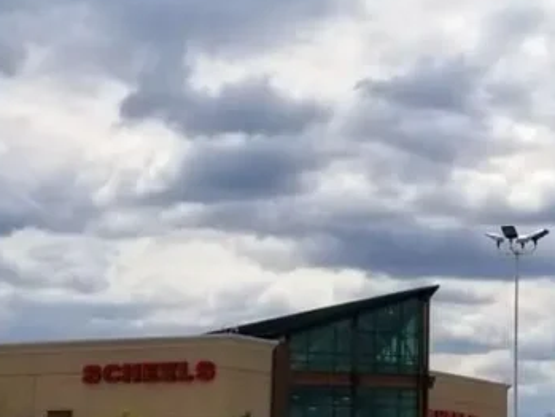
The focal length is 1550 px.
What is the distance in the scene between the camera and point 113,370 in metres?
81.3

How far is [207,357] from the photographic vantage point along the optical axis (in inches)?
3106

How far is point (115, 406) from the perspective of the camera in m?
81.2

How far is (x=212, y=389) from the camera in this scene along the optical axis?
7872 cm

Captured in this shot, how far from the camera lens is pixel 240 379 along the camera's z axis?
79487 mm

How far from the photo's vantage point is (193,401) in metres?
79.1

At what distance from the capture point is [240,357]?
7952 centimetres
